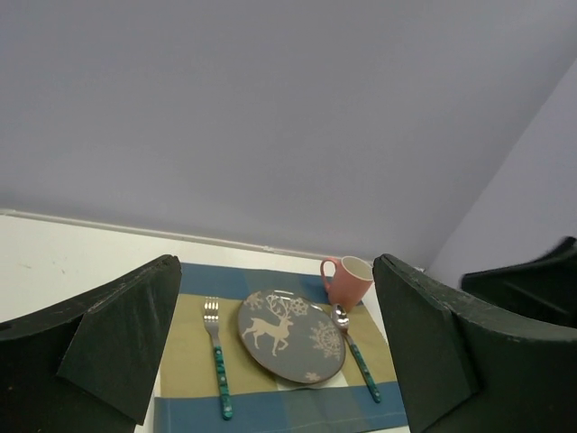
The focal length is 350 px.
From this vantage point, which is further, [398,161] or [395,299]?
[398,161]

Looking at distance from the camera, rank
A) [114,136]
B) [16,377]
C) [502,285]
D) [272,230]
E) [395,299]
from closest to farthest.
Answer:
[16,377] → [395,299] → [502,285] → [114,136] → [272,230]

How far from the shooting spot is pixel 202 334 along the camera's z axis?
582 mm

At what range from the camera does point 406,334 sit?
113 millimetres

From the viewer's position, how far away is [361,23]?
2.141ft

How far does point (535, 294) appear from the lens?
0.936 ft

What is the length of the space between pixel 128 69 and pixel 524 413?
68.9 centimetres

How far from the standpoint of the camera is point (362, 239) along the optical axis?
97.8 cm

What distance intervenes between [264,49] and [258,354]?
53.3 cm

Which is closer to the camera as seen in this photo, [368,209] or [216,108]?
[216,108]

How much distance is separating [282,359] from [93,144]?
0.52 m

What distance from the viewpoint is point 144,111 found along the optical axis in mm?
642

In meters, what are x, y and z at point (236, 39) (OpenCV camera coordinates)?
(-0.095, -0.319, 0.613)

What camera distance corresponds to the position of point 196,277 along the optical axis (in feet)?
2.27

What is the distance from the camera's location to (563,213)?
80.0cm

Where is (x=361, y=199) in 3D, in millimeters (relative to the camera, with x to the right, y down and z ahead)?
(180, -56, 898)

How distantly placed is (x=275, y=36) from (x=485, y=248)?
76.9cm

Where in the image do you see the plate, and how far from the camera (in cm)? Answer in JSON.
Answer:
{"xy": [288, 335], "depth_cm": 64.6}
